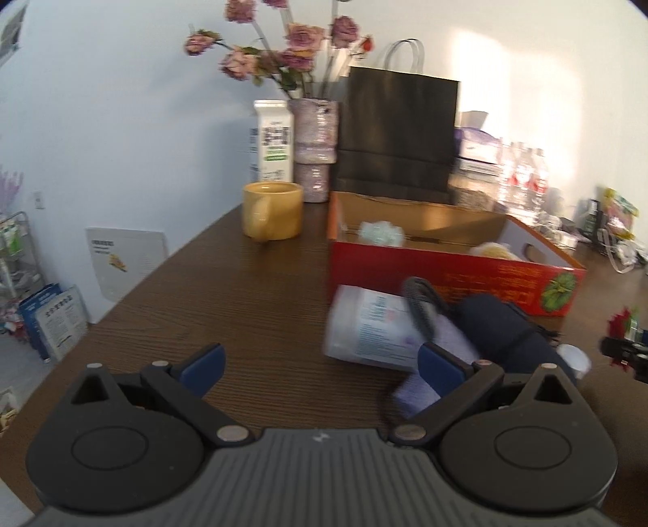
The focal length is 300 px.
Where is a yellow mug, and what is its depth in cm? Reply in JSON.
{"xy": [273, 211], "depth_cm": 43.5}
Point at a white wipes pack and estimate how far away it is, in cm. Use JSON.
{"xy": [368, 328], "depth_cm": 21.6}
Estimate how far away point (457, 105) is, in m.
0.532
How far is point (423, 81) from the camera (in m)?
0.533
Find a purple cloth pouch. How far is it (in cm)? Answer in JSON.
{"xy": [420, 395], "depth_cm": 13.8}
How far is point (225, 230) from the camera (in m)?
0.497
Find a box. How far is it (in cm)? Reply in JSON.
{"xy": [445, 264], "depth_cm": 28.5}
